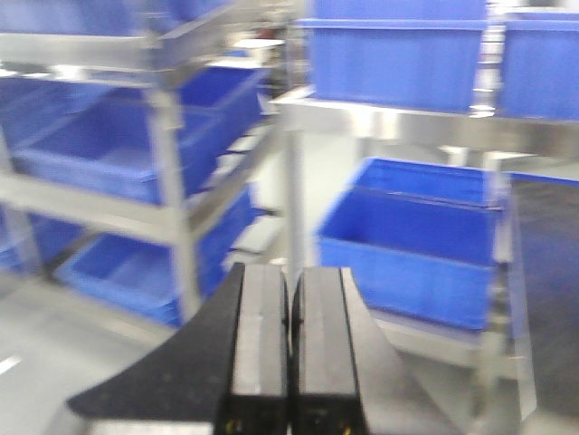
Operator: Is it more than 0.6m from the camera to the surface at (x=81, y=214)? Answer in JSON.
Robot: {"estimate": true}
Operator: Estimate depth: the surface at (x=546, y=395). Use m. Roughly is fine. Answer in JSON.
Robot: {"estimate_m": 0.4}
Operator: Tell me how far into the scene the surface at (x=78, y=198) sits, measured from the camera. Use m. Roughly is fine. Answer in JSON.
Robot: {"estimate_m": 1.3}
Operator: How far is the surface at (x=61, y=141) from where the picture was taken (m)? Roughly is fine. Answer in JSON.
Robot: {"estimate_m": 1.4}
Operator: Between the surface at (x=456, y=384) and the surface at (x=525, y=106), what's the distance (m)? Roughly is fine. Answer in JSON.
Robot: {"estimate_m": 1.0}
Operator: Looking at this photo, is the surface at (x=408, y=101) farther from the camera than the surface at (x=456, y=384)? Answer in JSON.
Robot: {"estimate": false}
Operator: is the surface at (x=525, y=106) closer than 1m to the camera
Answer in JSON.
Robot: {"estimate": true}
